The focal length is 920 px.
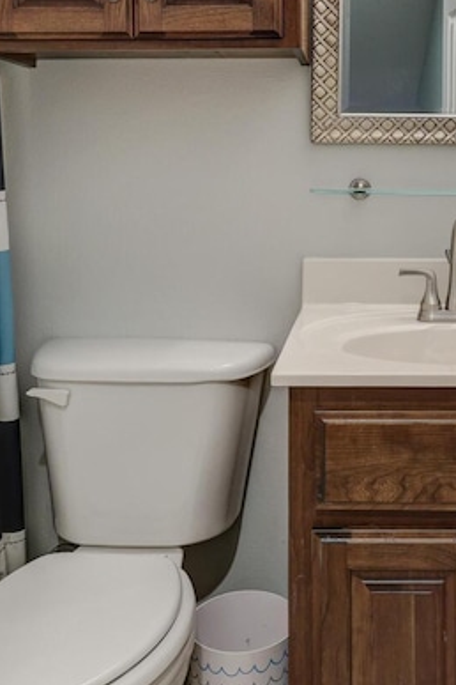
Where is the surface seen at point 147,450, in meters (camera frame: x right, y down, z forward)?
(-0.15, 0.20, 1.87)

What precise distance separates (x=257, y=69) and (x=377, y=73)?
0.26 meters

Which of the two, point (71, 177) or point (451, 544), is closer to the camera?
point (451, 544)

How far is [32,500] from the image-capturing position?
217 centimetres

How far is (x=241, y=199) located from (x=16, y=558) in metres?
0.86

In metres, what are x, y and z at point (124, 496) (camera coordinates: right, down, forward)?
(-0.19, 0.28, 1.89)

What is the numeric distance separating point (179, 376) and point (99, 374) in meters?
0.15

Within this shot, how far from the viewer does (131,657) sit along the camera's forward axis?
145 cm

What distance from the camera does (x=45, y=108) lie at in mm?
1978

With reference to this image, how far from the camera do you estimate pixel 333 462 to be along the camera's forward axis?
144 cm

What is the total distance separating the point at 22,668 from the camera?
1432 millimetres

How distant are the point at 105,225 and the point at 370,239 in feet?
1.88

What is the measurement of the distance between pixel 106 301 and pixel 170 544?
0.52 meters

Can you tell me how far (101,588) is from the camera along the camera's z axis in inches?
64.3

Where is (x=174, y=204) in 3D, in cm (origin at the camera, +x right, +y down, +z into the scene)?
(-12, -30, 198)

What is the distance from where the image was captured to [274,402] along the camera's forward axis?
2037 mm

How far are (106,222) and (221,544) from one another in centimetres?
74

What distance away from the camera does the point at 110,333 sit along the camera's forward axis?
2054 mm

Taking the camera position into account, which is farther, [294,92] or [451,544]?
[294,92]

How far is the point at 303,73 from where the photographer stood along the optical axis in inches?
74.7

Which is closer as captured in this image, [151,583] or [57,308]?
[151,583]
